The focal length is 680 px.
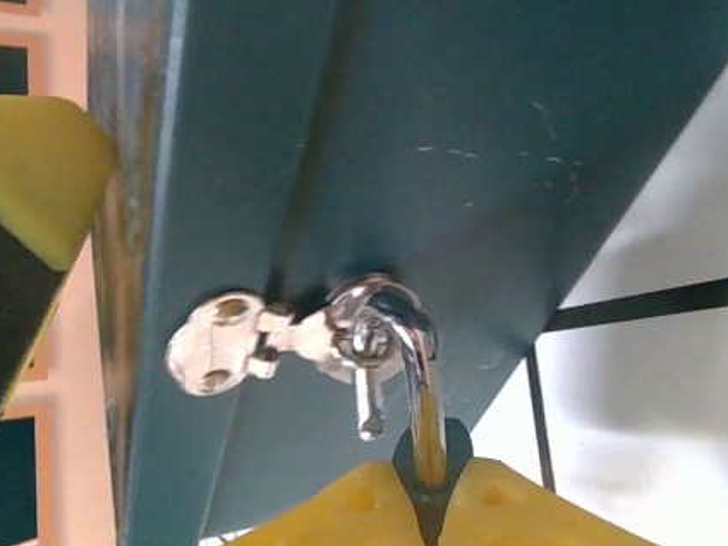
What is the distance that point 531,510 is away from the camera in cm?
7.6

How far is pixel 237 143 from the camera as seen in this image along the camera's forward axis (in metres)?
0.074

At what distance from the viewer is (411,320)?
0.312 feet

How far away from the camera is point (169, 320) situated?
93mm

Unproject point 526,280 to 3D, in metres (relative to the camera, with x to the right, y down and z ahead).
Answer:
(0.028, 0.001, 0.115)

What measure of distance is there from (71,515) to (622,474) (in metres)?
0.615

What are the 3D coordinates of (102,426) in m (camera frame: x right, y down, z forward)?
(-0.236, 0.139, 0.636)

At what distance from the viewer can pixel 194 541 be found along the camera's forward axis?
0.149 meters

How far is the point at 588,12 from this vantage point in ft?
0.249

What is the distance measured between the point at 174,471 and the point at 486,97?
86mm

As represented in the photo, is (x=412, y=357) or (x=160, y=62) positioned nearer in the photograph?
(x=160, y=62)

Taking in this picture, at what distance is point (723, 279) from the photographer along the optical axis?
0.093 meters

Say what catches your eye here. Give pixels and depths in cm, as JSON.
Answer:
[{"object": "box", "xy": [591, 59], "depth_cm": 8.2}, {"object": "padlock", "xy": [423, 382], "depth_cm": 9.2}]

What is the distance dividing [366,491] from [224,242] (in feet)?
0.115

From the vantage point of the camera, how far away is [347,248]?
93 millimetres

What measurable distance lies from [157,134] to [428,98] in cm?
3.0

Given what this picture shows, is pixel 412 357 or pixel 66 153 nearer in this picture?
pixel 412 357

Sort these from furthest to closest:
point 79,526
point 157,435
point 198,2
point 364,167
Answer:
point 79,526 > point 157,435 > point 364,167 > point 198,2
